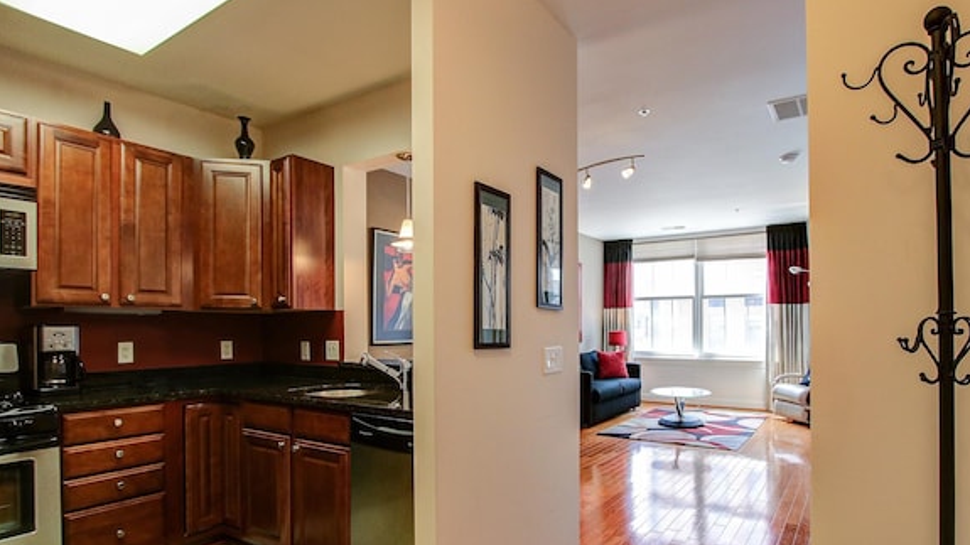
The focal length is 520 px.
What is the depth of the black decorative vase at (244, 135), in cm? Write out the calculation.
Endpoints: (244, 115), (244, 159)
Actual size ~ 27.6 cm
Size in the image = 159 - 115 = 44 px
Distance = focal length * actual size / size in the image = 520 * 27.6 / 44 = 326.2 cm
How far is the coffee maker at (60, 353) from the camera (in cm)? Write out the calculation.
Endpoints: (56, 324), (56, 390)
Actual size ~ 33.9 cm
Size in the image = 390 - 324 = 66 px
Distance = focal length * actual size / size in the image = 520 * 33.9 / 66 = 267.1 cm
